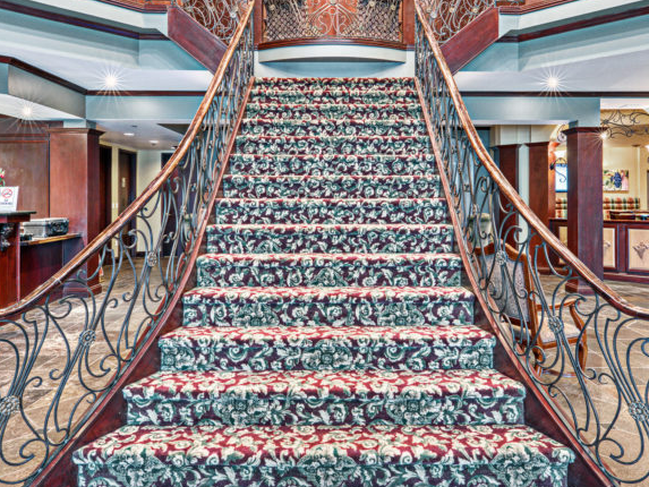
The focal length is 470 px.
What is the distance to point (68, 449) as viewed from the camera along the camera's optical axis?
2.20 meters

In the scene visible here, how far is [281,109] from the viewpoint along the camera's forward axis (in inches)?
193

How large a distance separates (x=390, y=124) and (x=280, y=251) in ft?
6.70

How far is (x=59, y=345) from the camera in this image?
4462mm

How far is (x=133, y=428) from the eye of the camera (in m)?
2.35

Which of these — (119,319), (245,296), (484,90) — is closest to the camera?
(245,296)

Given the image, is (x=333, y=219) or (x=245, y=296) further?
(x=333, y=219)

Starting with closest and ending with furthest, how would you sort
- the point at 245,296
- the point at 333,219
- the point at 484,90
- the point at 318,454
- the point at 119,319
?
1. the point at 318,454
2. the point at 245,296
3. the point at 333,219
4. the point at 119,319
5. the point at 484,90

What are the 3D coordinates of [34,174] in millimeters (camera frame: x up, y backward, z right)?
(1232, -8219, -4984)

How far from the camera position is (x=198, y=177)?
3.30m

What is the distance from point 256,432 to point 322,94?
13.1ft

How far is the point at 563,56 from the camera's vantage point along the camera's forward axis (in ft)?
16.8

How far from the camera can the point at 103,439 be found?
7.42 ft

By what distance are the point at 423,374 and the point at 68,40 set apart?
487 cm

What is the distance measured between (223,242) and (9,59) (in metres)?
3.89

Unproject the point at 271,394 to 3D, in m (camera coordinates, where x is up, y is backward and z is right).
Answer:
(-0.69, -2.30, -0.24)

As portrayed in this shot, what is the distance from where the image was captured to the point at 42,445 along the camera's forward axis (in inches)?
104

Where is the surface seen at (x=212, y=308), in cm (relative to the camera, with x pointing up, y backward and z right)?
(-35, -273, -62)

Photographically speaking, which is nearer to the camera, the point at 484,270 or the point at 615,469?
the point at 615,469

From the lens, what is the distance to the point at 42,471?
7.07 feet

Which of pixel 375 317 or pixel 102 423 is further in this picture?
pixel 375 317

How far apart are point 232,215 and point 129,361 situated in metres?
1.32

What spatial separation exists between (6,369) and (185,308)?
2082mm
